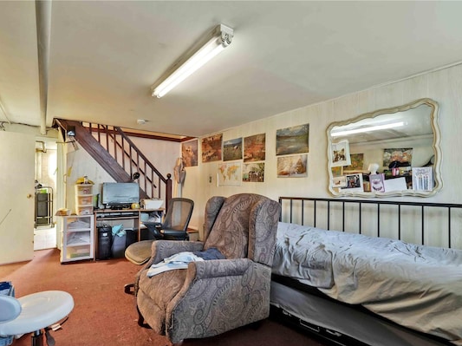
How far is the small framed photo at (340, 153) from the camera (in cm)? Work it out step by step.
Endpoints: (341, 140), (341, 166)
Physical size: about 29.4 cm
Size in the image = 166 - 140 = 26 px
Focal length: about 250 px
Depth = focal length * physical size / size in the image = 250 * 29.4 / 26 = 282.7 cm
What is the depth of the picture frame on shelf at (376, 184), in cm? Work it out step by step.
Endpoints: (376, 173), (376, 193)
Physical size: about 19.3 cm
Size in the image = 193 - 173 = 20 px
Depth = focal length * physical size / size in the image = 250 * 19.3 / 20 = 241.2 cm
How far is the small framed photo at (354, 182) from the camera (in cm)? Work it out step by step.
Endpoints: (360, 173), (360, 192)
Physical size: about 20.6 cm
Size in the image = 192 - 173 = 19 px
Depth = focal length * physical size / size in the image = 250 * 20.6 / 19 = 271.1 cm
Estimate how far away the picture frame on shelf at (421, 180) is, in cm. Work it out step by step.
Endpoints: (422, 166), (422, 191)
Physical size: about 21.9 cm
Size in the image = 191 - 166 = 25 px
Depth = focal length * physical size / size in the image = 250 * 21.9 / 25 = 219.0 cm
